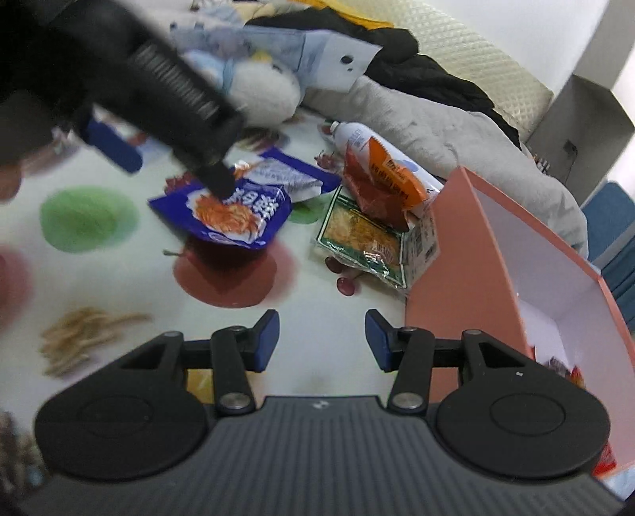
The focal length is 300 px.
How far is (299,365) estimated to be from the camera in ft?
0.646

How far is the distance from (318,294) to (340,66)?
1.142ft

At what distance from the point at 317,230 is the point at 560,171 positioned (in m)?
2.206

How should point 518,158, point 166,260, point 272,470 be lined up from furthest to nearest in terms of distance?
1. point 518,158
2. point 166,260
3. point 272,470

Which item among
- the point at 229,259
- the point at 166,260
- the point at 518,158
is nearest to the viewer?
the point at 166,260

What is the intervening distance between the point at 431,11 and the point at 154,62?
195.7 centimetres

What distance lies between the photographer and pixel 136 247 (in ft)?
0.669

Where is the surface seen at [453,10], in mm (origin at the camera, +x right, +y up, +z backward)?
(820, 1475, -1265)

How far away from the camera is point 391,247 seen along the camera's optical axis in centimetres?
31.6

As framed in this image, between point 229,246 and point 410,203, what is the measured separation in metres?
0.213

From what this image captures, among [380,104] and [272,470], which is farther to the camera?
[380,104]

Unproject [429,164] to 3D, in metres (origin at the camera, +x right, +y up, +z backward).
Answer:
(0.199, 0.151, -0.510)

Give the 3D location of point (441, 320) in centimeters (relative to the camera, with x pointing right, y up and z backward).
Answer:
(8.9, -5.6, -20.4)

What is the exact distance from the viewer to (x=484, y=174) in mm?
508

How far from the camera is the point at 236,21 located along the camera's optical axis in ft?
2.982

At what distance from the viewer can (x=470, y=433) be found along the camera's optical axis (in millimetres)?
43

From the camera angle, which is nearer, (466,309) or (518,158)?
(466,309)

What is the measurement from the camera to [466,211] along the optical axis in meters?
0.234

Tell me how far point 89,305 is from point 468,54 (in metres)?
2.032

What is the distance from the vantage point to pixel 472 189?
240 mm

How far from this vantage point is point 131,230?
0.695 feet

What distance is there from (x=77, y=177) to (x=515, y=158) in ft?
2.905
